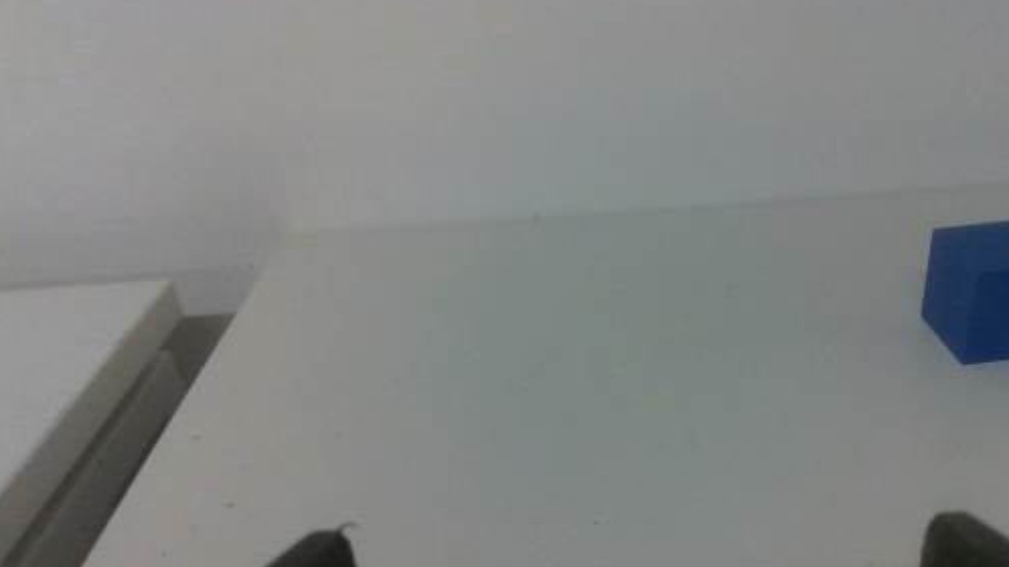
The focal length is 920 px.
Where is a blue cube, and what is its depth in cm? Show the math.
Pixel: (1001, 290)
Endpoints: (995, 221), (1008, 358)
Apparent size = sqrt((1008 - 995)**2 + (358 - 221)**2) = 138 px
Actual size ~ 6.7 cm
Depth = focal length * actual size / apparent size = 920 * 6.7 / 138 = 44.7 cm
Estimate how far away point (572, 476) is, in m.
0.386
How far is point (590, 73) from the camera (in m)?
0.561
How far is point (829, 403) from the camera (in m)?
0.418
